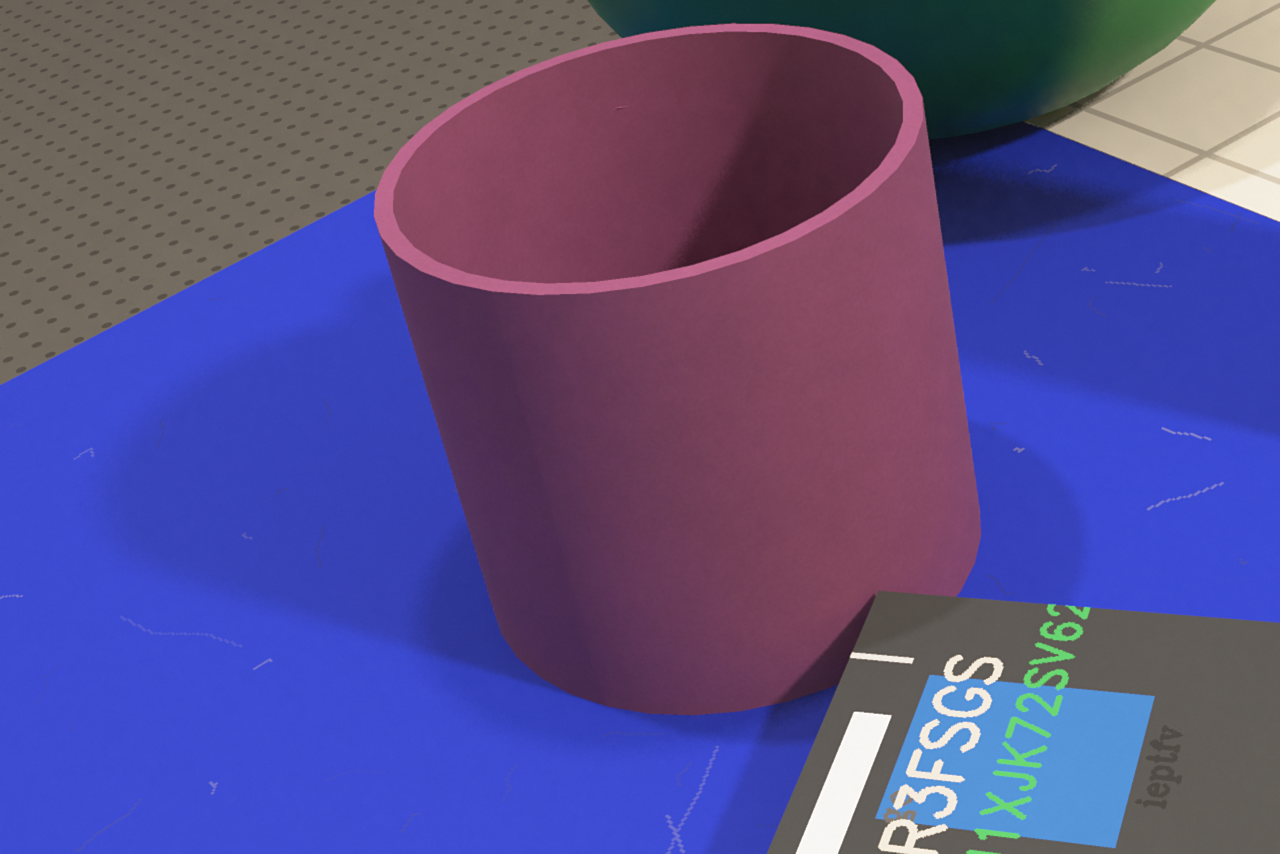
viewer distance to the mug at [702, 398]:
30.8 centimeters
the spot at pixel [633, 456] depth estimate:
31.4 centimeters
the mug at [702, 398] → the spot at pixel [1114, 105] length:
21.0 centimeters
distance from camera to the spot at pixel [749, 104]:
37.0 centimeters
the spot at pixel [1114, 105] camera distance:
48.2 centimeters
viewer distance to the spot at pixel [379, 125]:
243.6 centimeters
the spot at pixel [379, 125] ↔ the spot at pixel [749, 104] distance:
210.9 centimeters
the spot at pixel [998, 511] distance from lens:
37.0 centimeters
